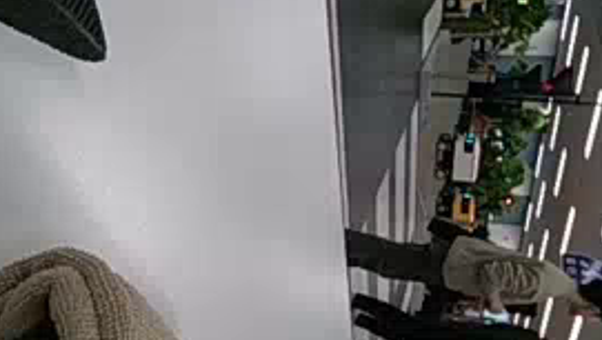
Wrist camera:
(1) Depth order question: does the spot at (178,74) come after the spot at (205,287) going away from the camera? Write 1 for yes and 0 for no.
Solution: 0
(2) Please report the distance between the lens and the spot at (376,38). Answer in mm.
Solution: about 4100 mm
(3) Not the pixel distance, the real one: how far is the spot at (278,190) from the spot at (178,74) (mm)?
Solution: about 177 mm
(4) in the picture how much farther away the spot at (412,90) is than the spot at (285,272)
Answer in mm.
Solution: about 5209 mm
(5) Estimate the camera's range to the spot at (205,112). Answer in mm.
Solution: about 316 mm
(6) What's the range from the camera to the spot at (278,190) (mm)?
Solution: about 437 mm
